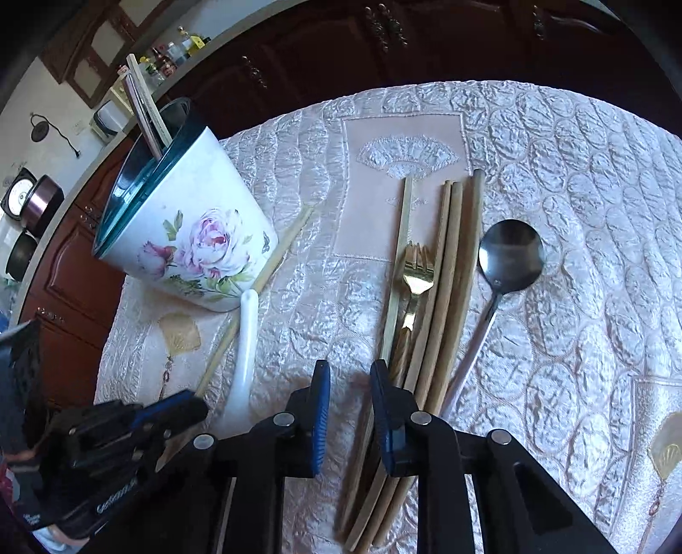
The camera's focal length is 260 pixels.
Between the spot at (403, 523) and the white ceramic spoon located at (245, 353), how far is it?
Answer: approx. 13.9 cm
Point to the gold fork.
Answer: (415, 272)
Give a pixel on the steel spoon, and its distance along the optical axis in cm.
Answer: (507, 260), 11.8 cm
